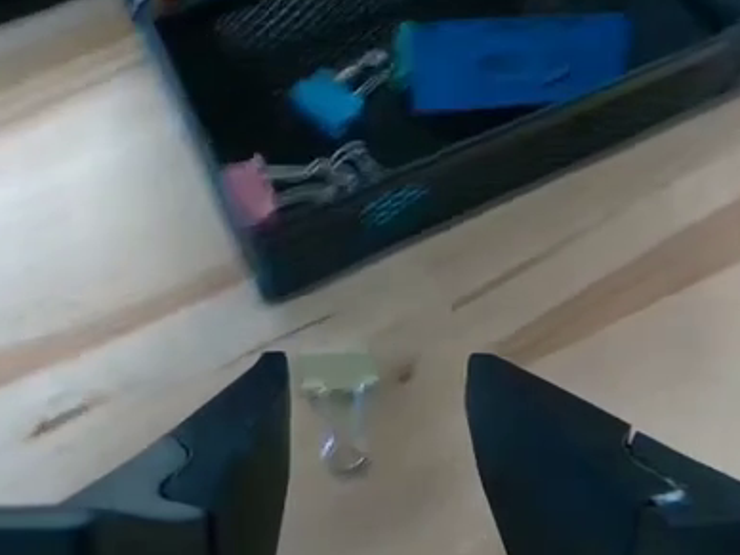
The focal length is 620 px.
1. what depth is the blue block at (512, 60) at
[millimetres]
The blue block at (512, 60) sits about 146 mm away.
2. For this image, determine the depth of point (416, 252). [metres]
Its depth is about 0.143 m.
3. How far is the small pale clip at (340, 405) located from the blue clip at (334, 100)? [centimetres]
Best guess: 7.3 cm.
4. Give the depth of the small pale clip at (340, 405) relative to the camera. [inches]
About 5.1 in.
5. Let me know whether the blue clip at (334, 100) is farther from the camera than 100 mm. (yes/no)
Yes
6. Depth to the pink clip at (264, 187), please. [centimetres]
Roughly 14.2 cm.
